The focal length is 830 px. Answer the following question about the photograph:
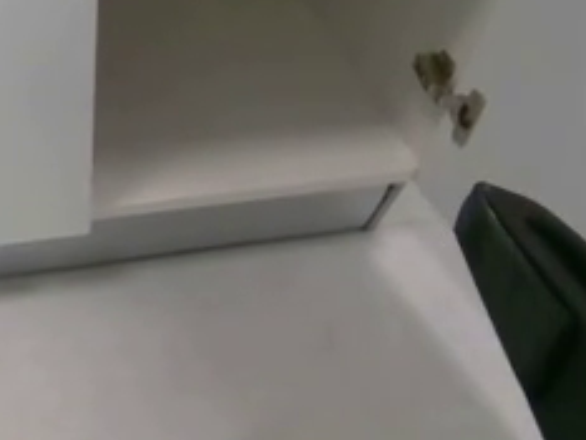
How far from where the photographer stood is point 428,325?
38.31 inches

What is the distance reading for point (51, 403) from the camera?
794 millimetres

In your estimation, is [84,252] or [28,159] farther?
[84,252]

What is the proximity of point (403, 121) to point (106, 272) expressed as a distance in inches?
14.51

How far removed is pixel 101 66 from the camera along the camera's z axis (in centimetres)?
97.6

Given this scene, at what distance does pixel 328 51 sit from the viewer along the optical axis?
1071 mm

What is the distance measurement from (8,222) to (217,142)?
0.258m

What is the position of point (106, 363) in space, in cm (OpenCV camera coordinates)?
(-19.2, 15.0, 84.2)

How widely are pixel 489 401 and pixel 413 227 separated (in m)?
0.242

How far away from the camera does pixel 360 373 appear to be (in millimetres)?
907

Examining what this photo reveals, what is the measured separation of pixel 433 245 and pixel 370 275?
0.327ft

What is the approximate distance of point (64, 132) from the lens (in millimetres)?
730

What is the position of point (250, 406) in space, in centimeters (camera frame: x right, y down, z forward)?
(-4.4, 19.0, 84.8)

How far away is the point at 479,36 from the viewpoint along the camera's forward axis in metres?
0.858

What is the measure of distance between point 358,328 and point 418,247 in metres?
0.153

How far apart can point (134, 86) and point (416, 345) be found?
1.404 feet

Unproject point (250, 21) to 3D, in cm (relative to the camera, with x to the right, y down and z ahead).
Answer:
(-5.8, -25.1, 108.9)

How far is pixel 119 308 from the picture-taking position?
89.4 centimetres

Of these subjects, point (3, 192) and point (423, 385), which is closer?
point (3, 192)

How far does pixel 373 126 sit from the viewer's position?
3.259 ft
